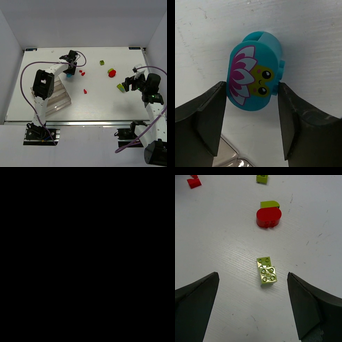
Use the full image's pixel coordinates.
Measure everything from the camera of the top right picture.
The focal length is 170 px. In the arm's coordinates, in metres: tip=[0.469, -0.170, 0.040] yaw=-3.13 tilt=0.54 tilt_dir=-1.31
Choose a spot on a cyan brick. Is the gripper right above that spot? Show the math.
Cyan brick: at (252, 71)
Where the gripper would land: (252, 85)
Gap right in the image ≈ 0.002 m
Gap up in the image ≈ 0.018 m
Image right, in the arm's axes = (cos(yaw), sin(yaw)) = (cos(-3.13), sin(-3.13)) = (-1.000, -0.012)
Image up, in the arm's axes = (-sin(yaw), cos(yaw)) = (0.012, -1.000)
Move = gap right × image right + gap up × image up = 0.002 × (-1.000, -0.012) + 0.018 × (0.012, -1.000) = (-0.002, -0.018) m
Goal = tip + move = (0.469, -0.170) + (-0.002, -0.018) = (0.467, -0.188) m
Length of the move = √((-0.002)² + (-0.018)²) = 0.018 m
Lined up (within 0.02 m)? 0.018 < 0.02, so yes
